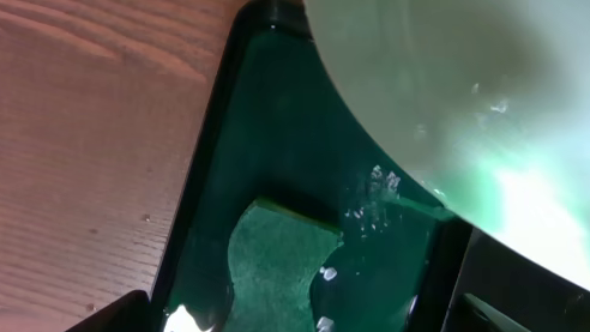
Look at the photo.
Going 10 inches along the direction the fingers point: short of the green sponge seen at <281, 242> still?
No

So if I just push forward from here, do I pass within 2 inches of the green sponge seen at <281, 242>?
No

